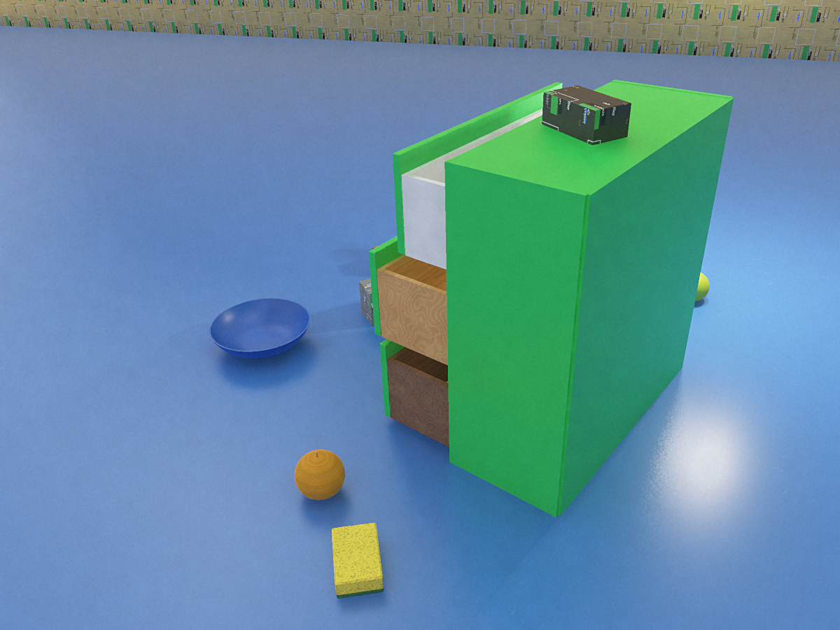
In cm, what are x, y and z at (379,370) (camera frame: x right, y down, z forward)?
(-7.6, 10.3, 134.8)

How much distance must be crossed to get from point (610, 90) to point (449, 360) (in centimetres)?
49.0

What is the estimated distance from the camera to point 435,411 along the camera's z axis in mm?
1132

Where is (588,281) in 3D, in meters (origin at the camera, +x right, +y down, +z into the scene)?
(0.196, -0.039, 0.849)

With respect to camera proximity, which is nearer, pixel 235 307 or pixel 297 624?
pixel 297 624

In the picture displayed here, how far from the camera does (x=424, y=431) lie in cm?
117.3

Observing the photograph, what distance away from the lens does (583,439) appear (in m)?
1.012

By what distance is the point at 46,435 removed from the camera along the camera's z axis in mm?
1222

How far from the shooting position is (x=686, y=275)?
3.805ft

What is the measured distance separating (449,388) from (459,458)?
0.423ft

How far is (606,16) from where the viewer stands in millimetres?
3406

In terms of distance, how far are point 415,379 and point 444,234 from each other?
0.272 metres

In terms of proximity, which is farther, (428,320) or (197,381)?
(197,381)

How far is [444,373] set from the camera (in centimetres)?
129.3

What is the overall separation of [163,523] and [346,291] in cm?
68.7

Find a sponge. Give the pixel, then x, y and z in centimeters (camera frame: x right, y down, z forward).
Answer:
(356, 561), at (-8.2, 31.8, 94.4)

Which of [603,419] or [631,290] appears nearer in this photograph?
[631,290]

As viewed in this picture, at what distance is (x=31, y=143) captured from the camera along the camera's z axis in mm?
2577
